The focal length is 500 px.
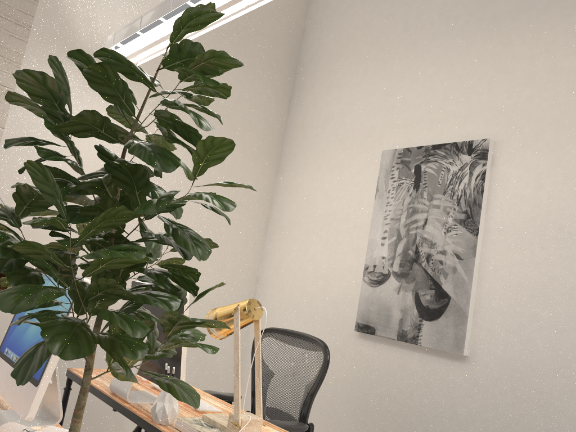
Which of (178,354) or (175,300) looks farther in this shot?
(178,354)

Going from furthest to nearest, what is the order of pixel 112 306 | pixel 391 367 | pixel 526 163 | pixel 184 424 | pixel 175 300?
pixel 112 306 > pixel 391 367 > pixel 526 163 > pixel 184 424 > pixel 175 300

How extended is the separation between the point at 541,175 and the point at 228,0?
1.75 meters

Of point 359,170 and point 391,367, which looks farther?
point 359,170

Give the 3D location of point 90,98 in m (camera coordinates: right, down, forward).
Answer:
(-1.21, -0.77, 3.07)

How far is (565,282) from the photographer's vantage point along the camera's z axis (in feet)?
7.72

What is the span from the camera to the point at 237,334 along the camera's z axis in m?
1.80

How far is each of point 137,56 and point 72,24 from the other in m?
0.64

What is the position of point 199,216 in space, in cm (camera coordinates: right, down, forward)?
(-64, -5, 360)

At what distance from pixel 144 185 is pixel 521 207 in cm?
228

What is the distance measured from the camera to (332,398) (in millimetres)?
3179

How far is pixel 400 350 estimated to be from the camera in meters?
2.90

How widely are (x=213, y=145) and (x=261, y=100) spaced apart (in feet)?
10.8

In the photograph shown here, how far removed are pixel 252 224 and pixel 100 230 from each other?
3209mm

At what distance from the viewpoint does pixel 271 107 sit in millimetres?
4053

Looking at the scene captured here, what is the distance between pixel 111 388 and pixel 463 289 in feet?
5.93

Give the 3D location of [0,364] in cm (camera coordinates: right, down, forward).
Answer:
(-97, 47, 168)

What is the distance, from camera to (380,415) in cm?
290

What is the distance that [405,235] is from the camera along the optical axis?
3.01 m

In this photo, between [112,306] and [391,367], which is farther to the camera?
[112,306]

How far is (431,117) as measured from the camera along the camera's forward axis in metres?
3.12

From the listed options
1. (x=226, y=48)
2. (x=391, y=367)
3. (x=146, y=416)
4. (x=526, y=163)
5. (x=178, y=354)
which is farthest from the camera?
(x=226, y=48)

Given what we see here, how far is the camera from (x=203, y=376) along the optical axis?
12.0 feet
